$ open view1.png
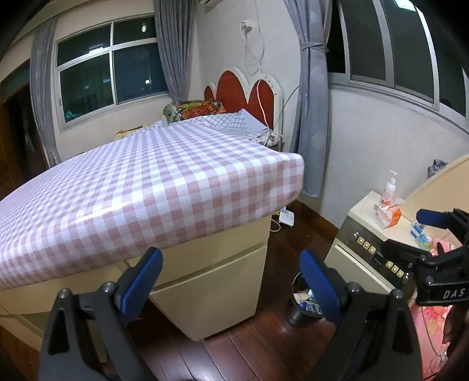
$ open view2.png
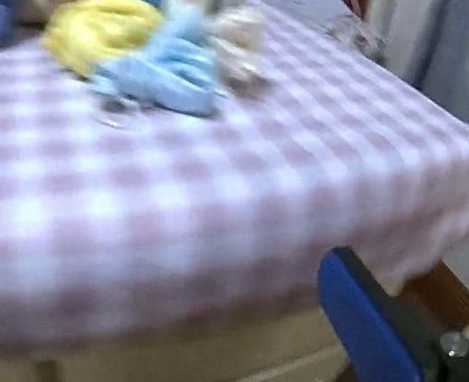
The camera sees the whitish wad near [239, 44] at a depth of 10 in.
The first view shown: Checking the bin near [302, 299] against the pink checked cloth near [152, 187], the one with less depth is the pink checked cloth.
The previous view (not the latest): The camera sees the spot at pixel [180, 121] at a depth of 64 in.
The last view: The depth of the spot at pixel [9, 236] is 6 in.
